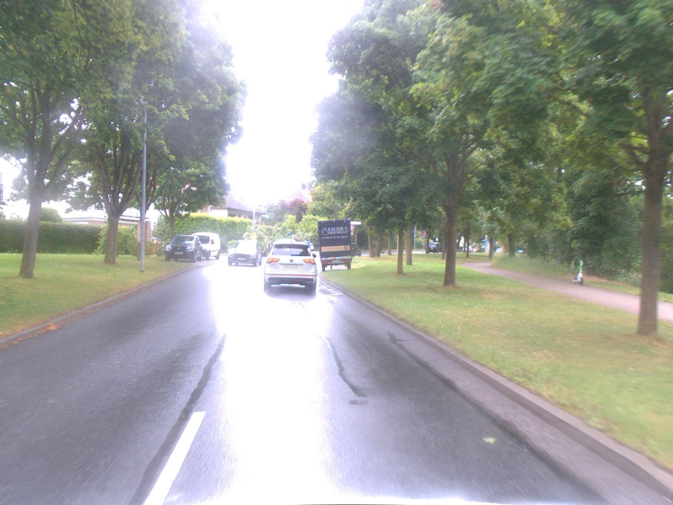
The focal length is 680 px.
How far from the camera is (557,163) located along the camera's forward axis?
70.8 feet

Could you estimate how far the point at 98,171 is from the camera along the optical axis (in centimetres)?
3152

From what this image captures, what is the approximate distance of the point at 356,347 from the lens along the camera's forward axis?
10.6m

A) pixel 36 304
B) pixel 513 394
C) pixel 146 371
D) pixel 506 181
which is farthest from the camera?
pixel 506 181

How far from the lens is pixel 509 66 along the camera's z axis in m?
8.77

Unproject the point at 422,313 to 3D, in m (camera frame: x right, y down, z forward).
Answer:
(1.80, 1.21, 14.09)

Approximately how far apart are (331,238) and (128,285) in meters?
18.1

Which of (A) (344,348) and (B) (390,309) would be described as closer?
(A) (344,348)

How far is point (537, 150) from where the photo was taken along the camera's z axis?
65.2 ft

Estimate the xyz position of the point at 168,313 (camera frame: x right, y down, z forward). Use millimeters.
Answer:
(-3813, 1315, 15532)

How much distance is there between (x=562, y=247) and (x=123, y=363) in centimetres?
3609

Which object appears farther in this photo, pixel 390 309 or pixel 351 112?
pixel 351 112

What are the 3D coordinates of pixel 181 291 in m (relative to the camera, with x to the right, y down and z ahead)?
(-4.93, 1.19, 21.71)

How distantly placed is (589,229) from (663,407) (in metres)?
28.7

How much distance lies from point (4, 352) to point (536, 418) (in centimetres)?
741

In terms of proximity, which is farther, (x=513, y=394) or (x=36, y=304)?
(x=36, y=304)

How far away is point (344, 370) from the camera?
8610 millimetres

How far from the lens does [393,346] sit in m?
10.9

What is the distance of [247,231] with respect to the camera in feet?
226

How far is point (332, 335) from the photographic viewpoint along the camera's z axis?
40.2 feet

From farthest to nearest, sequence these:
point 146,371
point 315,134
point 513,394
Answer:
point 315,134
point 146,371
point 513,394

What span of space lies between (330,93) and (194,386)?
14905 millimetres

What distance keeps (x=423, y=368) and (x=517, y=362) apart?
1.24 metres
